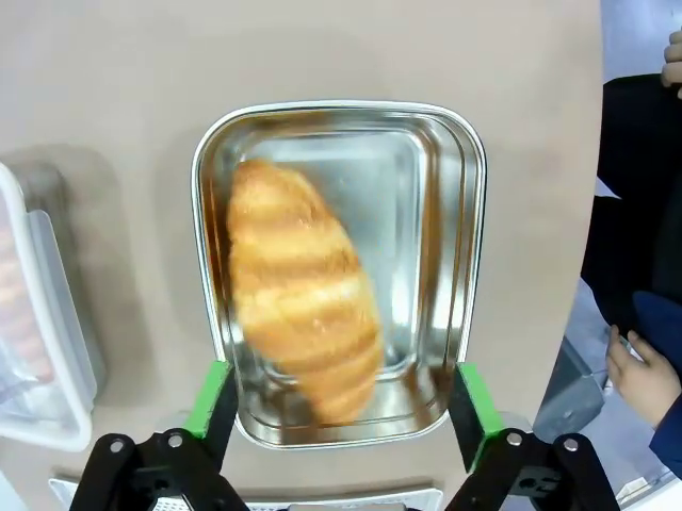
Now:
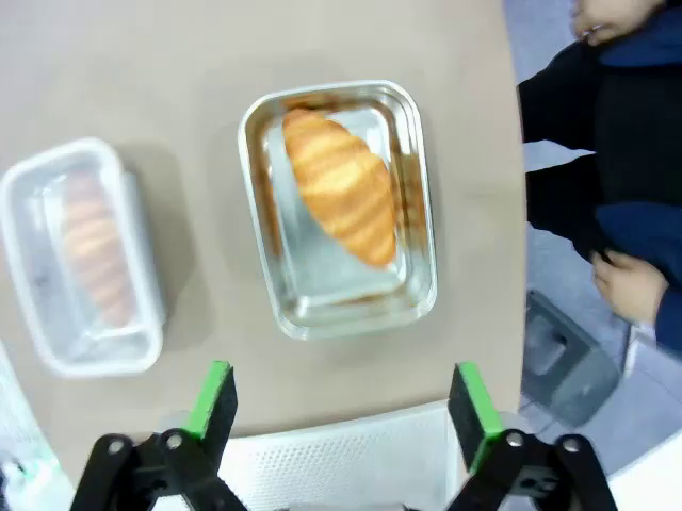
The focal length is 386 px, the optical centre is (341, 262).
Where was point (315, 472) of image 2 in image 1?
out of view
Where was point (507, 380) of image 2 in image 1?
hidden
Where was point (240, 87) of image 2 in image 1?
[210, 76]
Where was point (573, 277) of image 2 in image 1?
hidden
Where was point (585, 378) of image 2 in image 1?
[569, 403]
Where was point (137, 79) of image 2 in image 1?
[69, 52]
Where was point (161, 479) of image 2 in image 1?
on the gripper
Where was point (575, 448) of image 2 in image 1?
on the gripper
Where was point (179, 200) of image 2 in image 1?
[116, 234]
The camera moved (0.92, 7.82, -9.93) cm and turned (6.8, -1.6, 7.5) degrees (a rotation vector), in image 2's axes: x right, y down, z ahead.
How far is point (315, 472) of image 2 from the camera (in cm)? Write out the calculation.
Match in image 1: out of view, so can't triangulate
Depth by eye ~ 39.2 cm
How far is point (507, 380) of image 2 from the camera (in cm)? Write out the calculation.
Match in image 1: hidden, so can't triangulate
Depth by eye ~ 39.3 cm
